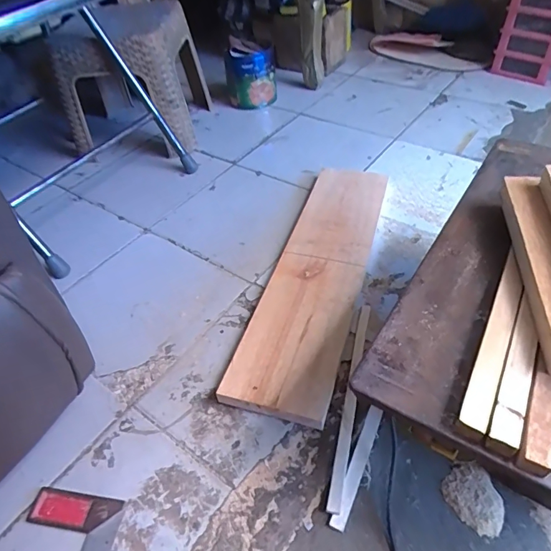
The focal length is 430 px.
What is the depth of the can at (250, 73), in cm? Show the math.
Edges: (250, 53), (250, 109)
Real size ≈ 17.9 cm
Size in pixels = 109 - 53 = 56 px
Depth = focal length × real size / size in pixels = 430 × 17.9 / 56 = 137.4 cm
